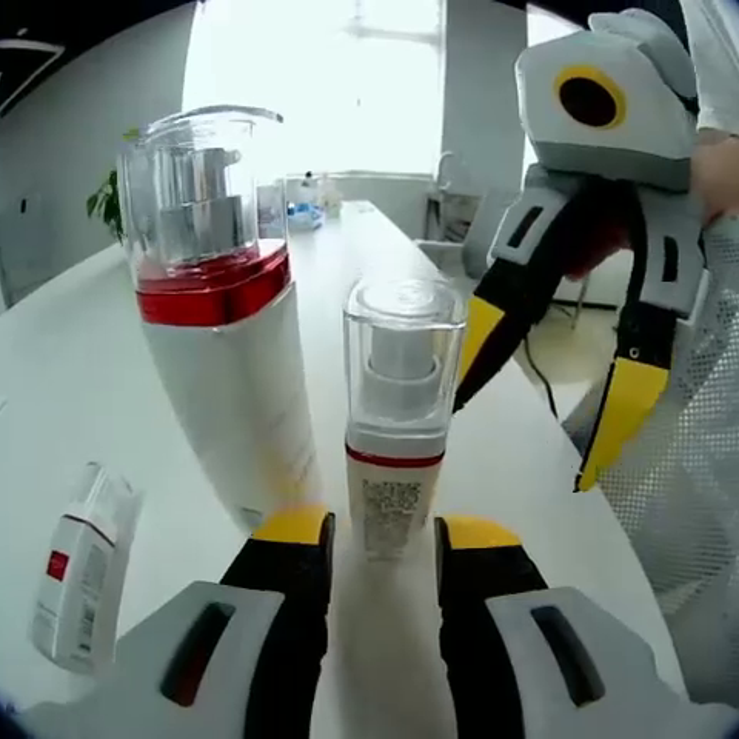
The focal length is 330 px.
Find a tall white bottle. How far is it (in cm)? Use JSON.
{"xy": [404, 324], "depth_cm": 6.3}
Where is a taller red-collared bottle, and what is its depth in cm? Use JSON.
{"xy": [202, 199], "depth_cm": 5.8}
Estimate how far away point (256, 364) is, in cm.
7.5
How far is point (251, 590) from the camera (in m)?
0.062
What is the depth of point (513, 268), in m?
0.129
